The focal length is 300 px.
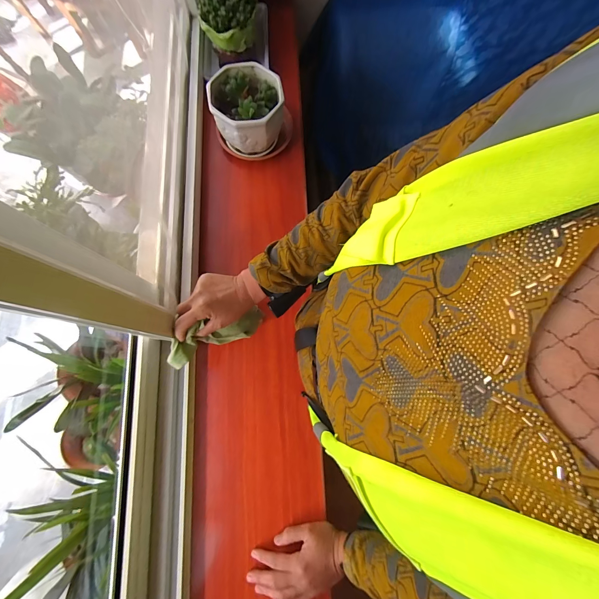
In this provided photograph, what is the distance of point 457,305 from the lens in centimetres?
20.8

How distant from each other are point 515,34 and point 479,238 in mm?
1081

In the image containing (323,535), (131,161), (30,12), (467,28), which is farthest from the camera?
(30,12)

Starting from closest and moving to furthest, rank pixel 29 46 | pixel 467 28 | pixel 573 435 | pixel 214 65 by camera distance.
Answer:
pixel 573 435, pixel 214 65, pixel 467 28, pixel 29 46

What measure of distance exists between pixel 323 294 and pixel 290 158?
1.262 ft

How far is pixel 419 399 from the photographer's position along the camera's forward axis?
227 millimetres

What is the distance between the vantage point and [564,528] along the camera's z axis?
152mm

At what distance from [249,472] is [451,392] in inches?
18.89

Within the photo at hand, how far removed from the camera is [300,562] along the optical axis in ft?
1.549

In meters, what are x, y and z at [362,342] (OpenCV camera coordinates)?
(0.059, 0.040, 0.276)

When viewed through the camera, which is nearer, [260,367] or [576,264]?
[576,264]

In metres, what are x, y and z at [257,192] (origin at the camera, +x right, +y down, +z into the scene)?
(-0.096, -0.245, 0.678)

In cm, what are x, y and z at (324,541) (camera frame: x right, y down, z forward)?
(4.2, 40.1, 49.0)

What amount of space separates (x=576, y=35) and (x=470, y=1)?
33.0 centimetres

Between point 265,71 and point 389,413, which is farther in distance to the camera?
point 265,71

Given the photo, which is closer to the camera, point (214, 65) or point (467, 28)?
point (214, 65)

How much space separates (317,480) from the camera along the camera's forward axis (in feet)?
1.795

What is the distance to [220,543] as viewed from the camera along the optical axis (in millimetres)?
530

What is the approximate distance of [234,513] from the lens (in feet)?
1.775

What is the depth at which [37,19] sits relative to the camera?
1472 mm

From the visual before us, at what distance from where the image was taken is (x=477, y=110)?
0.246 metres

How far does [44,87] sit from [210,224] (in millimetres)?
1088

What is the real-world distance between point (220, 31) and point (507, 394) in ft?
2.605
